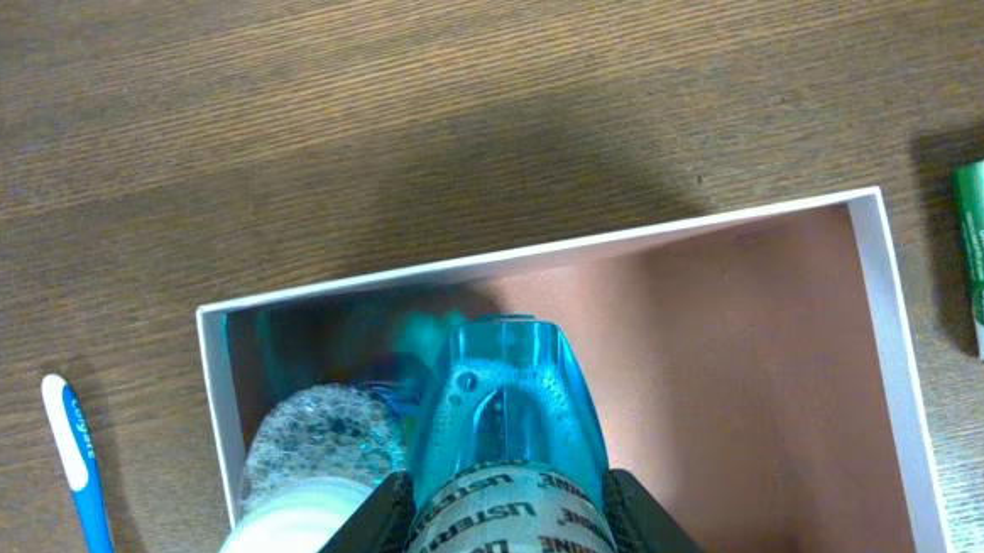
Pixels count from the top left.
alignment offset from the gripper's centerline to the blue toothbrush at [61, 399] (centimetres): 19.1 left, then 6.4 down
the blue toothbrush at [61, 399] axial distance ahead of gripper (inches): 4.6
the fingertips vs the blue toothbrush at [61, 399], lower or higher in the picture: lower
